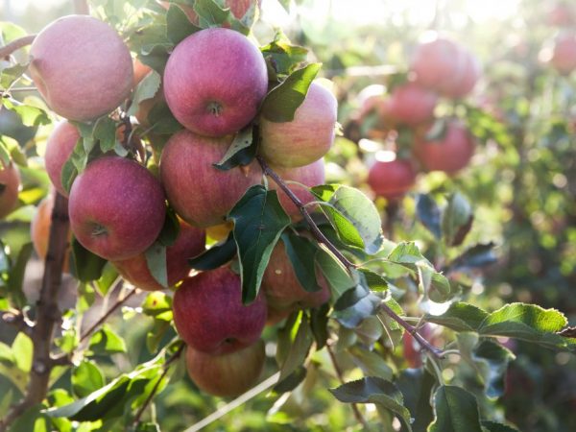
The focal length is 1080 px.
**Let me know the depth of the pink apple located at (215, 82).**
Around 74.3 cm.

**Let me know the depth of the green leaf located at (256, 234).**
Around 73.1 cm.

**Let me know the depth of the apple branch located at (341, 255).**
Around 75.5 cm.

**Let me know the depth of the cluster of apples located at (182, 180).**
Around 77.6 cm.

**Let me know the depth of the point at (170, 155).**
Around 78.4 cm.

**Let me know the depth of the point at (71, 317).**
Around 98.9 cm.

